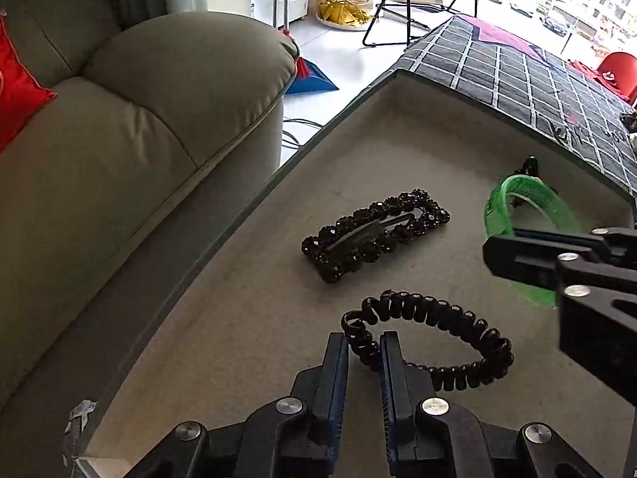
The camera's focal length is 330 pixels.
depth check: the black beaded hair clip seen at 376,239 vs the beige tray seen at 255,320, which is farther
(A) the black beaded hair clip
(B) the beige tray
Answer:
A
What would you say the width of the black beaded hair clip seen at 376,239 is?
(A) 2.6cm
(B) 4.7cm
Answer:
A
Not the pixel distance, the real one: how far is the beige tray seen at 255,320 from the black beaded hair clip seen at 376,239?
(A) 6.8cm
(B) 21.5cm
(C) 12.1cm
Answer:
A
